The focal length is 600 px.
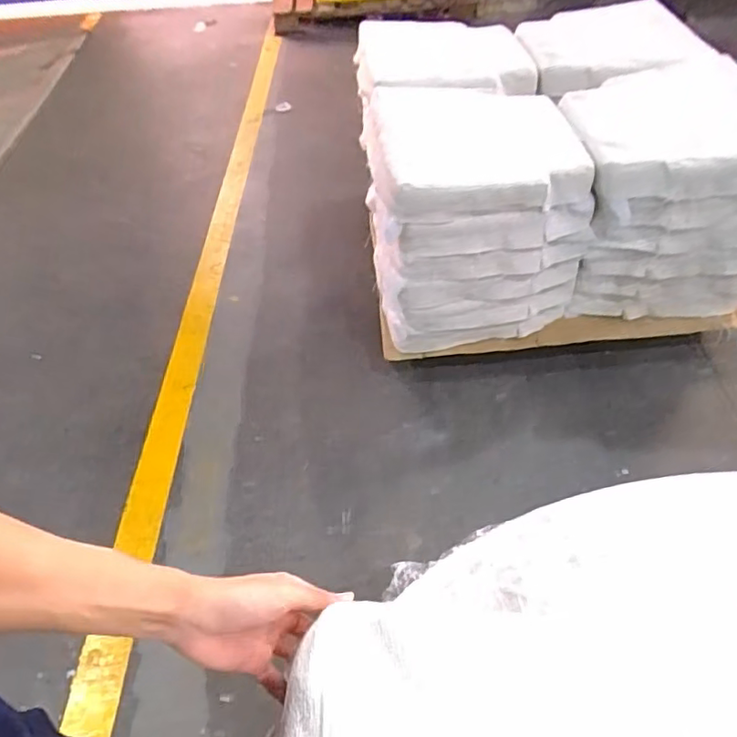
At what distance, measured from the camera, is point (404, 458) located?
160.6 centimetres

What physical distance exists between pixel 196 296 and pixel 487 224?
3.737 ft

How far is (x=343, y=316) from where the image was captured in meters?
1.88

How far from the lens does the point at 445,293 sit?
60.34 inches

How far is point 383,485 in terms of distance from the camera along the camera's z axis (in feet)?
5.20

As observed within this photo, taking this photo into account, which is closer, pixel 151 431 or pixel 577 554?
pixel 577 554

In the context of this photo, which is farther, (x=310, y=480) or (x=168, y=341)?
(x=168, y=341)

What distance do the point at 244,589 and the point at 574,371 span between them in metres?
1.48

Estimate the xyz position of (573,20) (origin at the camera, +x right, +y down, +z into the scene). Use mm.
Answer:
(610, -1036, 1781)

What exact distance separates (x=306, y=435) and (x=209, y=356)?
20.66 inches

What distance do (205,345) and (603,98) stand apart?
1.40 meters

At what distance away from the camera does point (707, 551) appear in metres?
0.60

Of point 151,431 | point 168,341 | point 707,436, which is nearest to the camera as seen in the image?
point 707,436

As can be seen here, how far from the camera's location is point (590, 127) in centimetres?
166.0

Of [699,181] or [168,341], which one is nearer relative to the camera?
[699,181]

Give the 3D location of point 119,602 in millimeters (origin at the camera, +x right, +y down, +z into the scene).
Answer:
(-178, 167, 426)

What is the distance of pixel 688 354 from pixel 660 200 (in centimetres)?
47.3

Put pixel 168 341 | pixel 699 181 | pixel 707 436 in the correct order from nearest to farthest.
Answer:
pixel 699 181, pixel 707 436, pixel 168 341

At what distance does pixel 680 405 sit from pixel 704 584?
45.41 inches

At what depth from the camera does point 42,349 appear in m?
2.07

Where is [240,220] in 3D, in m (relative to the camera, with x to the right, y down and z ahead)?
(-0.501, -0.579, 2.339)

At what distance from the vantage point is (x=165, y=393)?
1.85 m

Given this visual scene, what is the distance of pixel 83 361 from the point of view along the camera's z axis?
1.98 metres
